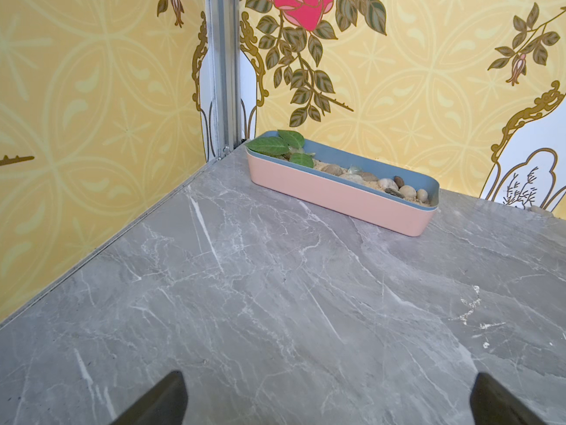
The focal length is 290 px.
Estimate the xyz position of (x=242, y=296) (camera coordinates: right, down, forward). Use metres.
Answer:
(-0.034, 0.071, 0.268)

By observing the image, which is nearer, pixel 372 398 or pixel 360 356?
pixel 372 398

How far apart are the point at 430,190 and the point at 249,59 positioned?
0.360 metres

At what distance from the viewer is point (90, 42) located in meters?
0.313

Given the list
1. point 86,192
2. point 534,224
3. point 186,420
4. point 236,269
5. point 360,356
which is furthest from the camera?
point 534,224

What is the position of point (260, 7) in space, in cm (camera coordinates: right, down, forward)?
(-3.1, -29.7, 47.1)

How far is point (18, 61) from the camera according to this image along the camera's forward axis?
263 millimetres

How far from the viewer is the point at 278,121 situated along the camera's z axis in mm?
547

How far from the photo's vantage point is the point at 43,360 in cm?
22.0

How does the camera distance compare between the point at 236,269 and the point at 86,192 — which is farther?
the point at 86,192

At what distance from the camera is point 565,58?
359 mm

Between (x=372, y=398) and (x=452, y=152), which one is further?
(x=452, y=152)

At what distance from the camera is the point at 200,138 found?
20.55 inches

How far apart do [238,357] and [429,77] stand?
0.446 meters

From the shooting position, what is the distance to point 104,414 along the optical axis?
19.3cm

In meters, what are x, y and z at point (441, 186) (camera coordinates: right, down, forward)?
(0.289, -0.045, 0.495)

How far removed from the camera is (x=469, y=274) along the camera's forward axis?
0.994 feet

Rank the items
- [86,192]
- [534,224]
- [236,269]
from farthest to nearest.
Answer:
[534,224]
[86,192]
[236,269]

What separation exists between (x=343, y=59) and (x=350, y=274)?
33.4 cm

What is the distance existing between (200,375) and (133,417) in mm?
147

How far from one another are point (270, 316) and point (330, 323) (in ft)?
0.170

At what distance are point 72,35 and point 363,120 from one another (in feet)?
1.249

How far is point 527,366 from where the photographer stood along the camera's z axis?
217 mm
